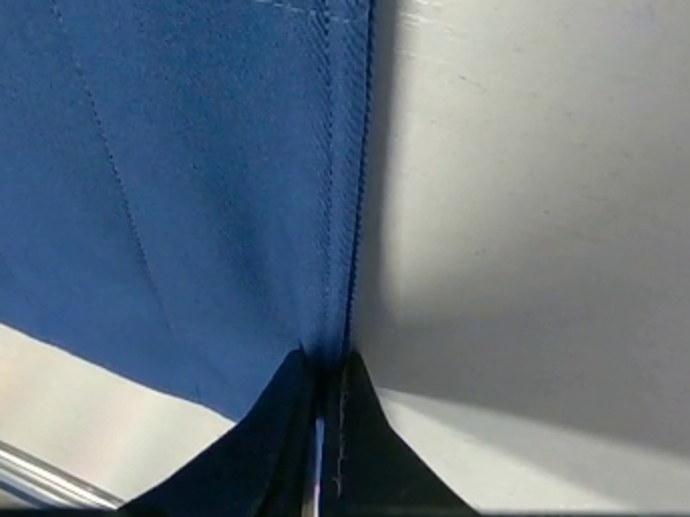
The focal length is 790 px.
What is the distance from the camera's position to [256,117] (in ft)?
0.331

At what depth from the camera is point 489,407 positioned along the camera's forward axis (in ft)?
0.455

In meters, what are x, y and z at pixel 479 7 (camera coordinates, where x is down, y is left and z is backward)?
(-0.024, -0.013, -0.077)

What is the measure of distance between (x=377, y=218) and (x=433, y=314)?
22 mm

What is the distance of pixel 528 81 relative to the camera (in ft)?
0.266

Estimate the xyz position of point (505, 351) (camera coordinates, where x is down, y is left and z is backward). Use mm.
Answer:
(14, -25, -122)

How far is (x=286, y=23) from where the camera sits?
0.086m

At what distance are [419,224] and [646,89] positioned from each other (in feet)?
0.126

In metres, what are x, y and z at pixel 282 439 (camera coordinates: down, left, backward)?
(0.023, 0.008, -0.099)

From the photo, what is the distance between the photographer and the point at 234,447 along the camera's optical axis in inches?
3.77

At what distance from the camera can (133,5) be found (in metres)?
0.096

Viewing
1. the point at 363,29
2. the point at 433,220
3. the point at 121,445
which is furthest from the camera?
the point at 121,445

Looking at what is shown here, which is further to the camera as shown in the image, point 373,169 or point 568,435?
point 568,435

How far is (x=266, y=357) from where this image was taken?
15.8cm

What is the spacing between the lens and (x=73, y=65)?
11.1 centimetres

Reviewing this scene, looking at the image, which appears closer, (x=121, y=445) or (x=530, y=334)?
(x=530, y=334)

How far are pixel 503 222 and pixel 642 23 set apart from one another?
34 millimetres

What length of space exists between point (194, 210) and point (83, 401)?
5.89 inches

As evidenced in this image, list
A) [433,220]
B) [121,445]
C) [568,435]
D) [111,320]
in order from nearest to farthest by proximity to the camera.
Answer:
[433,220]
[568,435]
[111,320]
[121,445]

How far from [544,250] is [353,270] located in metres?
0.030

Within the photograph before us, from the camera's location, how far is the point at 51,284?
0.183m

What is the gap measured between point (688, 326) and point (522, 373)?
1.25 inches
